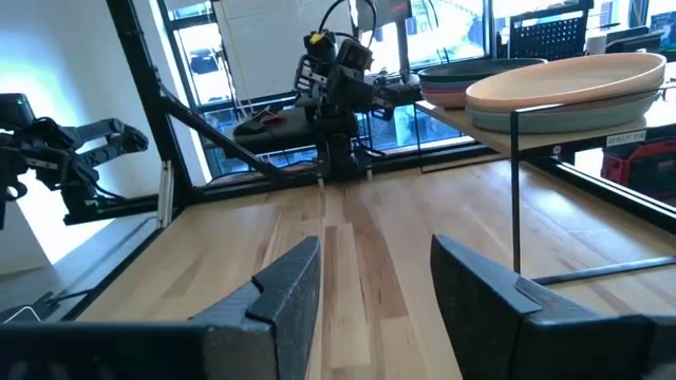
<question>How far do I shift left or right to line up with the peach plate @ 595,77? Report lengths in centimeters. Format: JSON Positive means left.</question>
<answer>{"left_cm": -28.1}</answer>
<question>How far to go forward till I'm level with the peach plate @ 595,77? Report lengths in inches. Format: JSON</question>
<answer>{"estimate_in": 12.7}</answer>
